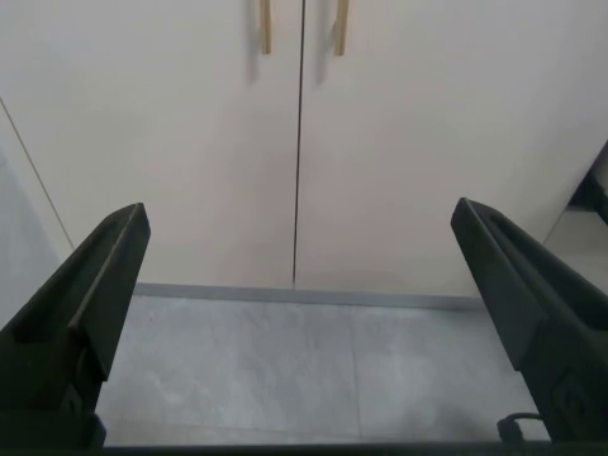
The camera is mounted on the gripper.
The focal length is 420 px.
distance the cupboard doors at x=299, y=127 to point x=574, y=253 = 22 inches.
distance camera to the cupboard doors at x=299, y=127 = 22 inches.
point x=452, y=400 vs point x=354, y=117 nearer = Point x=354, y=117.
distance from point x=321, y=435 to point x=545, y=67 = 27 inches.
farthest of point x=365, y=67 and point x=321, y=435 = Point x=321, y=435.
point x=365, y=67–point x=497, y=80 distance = 7 inches.
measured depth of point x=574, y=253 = 30 inches.
